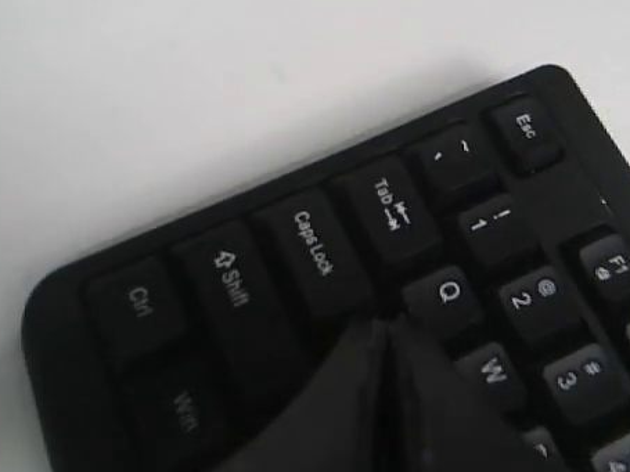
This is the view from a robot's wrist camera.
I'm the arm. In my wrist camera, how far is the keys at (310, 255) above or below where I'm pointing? up by 1.3 centimeters
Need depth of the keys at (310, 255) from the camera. 14.7 centimeters
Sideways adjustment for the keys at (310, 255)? left by 1.5 centimeters
